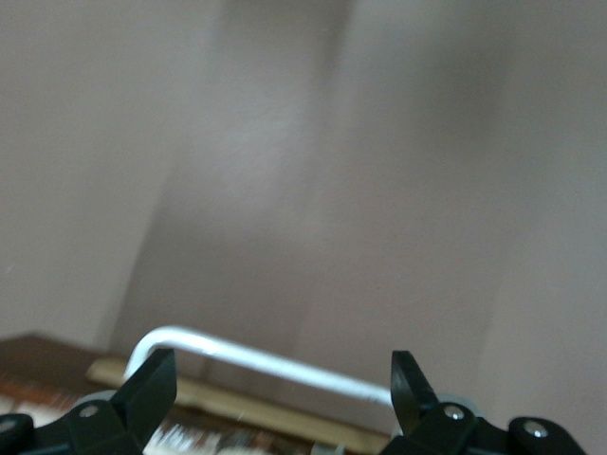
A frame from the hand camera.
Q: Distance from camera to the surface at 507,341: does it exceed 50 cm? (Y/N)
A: N
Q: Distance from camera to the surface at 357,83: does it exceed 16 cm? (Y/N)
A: Y
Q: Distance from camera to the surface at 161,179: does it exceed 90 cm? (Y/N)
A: N
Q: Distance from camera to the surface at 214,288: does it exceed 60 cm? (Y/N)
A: N
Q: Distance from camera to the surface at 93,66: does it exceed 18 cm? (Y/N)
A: Y
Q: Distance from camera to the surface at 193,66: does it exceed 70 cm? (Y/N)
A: N
